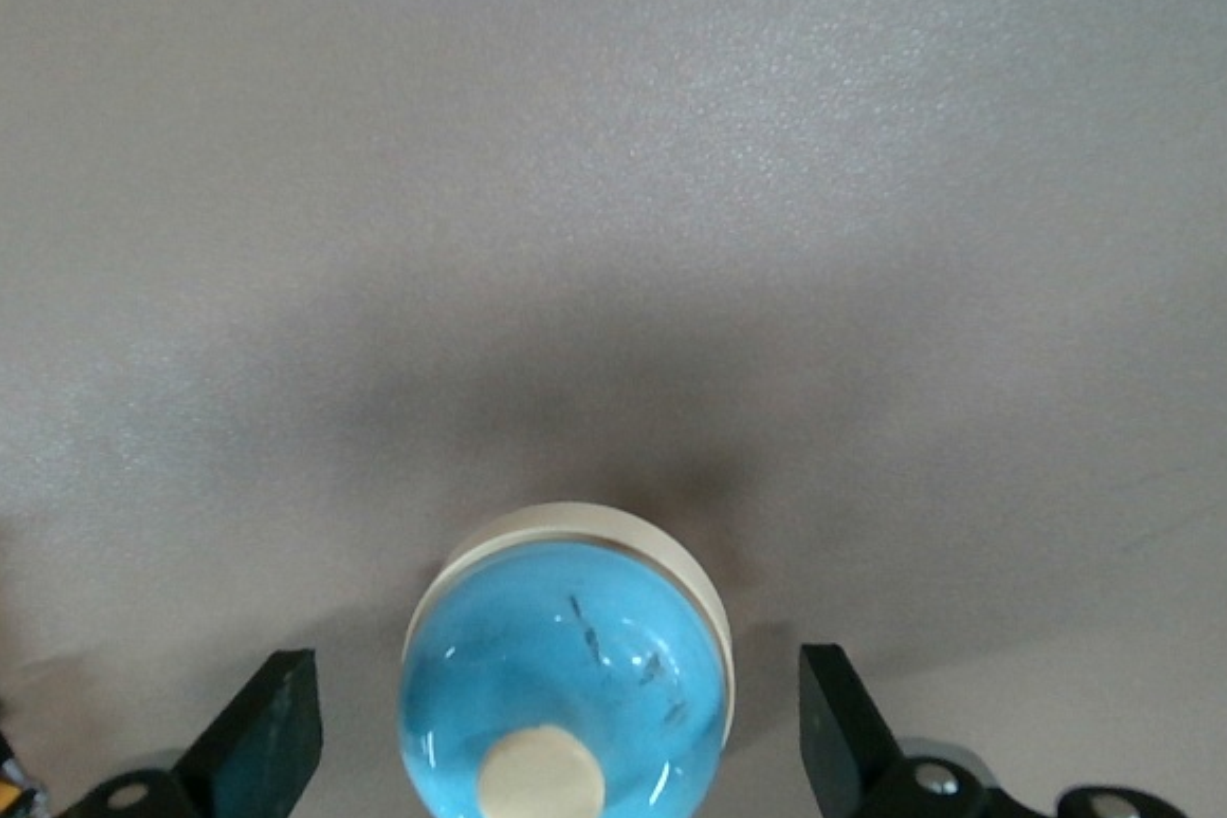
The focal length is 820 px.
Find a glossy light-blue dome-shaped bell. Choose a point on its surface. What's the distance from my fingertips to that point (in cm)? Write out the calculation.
Where the fingertips would meet: pixel (557, 662), depth ≈ 16.4 cm
Glossy light-blue dome-shaped bell: pixel (568, 683), depth ≈ 12.8 cm
Ahead = object depth - fingertip depth = 12.8 - 16.4 = -3.6 cm
Right of the fingertips ≈ 0.4 cm
Down from the fingertips ≈ -1.0 cm
Straight-line distance = √(ahead² + right² + down²) = √((-3.6)² + 0.4² + (-1.0)²) = 3.8 cm
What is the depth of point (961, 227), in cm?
14.8
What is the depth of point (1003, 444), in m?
0.153
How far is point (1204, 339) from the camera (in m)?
0.148
